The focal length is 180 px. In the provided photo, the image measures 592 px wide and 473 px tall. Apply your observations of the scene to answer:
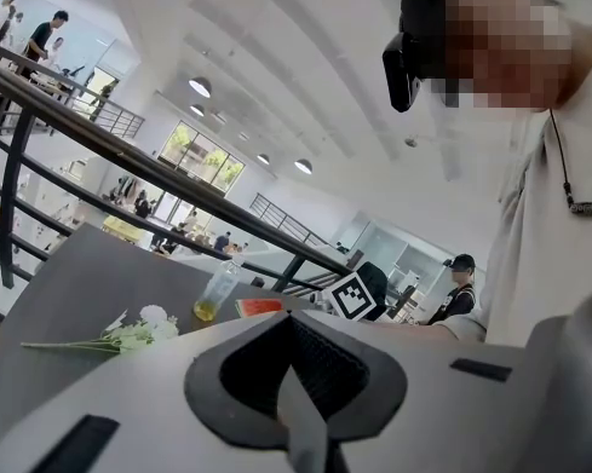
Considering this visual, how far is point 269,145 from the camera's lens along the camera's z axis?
6885mm

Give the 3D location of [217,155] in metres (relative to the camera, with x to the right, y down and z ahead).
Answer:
(-3.186, -3.267, 6.603)

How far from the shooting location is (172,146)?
5564mm

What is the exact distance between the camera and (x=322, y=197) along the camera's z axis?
5.66m

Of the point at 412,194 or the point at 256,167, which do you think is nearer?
the point at 412,194

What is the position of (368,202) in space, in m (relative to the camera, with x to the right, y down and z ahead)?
(1.865, -0.849, 4.475)

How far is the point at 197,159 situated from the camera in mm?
6310

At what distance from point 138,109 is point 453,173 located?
848.8cm

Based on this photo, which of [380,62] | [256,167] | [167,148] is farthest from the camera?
[256,167]

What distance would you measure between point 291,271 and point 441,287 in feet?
16.09

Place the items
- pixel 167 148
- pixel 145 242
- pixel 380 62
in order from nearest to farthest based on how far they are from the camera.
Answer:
pixel 380 62
pixel 145 242
pixel 167 148

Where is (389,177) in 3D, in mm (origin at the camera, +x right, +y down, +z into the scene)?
(2402, -1486, 4276)

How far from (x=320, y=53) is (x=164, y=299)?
146.78 inches

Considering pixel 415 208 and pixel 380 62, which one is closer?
pixel 380 62

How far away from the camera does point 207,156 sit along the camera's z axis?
6.45 metres

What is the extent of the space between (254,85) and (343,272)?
535.0cm

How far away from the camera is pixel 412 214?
3.59 m

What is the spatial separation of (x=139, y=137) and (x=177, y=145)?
1.43m

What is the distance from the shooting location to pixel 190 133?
18.696 ft

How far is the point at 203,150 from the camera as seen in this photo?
6.27m

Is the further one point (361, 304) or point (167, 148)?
point (167, 148)

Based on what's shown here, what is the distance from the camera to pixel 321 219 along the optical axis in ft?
17.83

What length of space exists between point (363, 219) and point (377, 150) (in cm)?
224.1
